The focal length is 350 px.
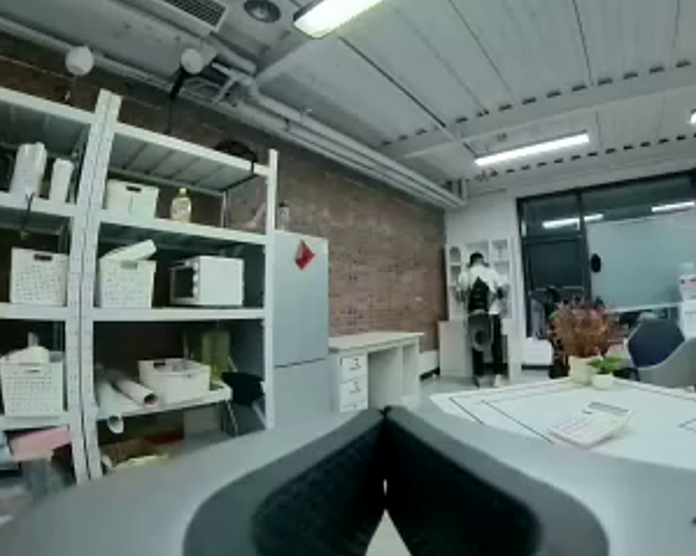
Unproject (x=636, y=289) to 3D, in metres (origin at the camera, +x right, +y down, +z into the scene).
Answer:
(3.711, 0.242, 3.703)

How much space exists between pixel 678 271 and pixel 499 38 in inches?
148.68

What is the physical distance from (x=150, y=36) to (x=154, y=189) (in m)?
1.017

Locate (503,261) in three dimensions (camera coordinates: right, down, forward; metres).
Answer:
(2.206, -0.203, 4.665)

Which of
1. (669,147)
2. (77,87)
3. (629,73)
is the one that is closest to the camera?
(77,87)

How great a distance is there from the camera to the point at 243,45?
213.3 centimetres

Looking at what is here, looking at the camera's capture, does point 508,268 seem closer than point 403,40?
No

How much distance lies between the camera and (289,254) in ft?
7.106

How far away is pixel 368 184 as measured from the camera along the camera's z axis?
389.0cm

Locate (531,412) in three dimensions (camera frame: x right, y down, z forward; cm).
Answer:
(43.1, 33.3, 75.5)

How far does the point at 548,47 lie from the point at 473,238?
321.0 cm

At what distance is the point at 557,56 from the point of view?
81.68 inches

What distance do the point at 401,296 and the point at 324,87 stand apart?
253.0cm

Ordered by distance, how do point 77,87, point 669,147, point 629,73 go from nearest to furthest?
point 77,87 → point 629,73 → point 669,147

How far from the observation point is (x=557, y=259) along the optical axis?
4327 mm

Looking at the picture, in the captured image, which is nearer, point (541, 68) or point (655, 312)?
point (541, 68)

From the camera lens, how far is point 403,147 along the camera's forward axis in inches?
145.27

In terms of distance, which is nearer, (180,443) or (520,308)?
(180,443)

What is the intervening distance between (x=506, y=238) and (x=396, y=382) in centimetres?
280.4

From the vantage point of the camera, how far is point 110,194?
54.66 inches

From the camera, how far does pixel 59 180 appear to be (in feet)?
4.034

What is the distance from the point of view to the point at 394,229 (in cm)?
420.0

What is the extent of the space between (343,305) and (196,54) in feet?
8.062
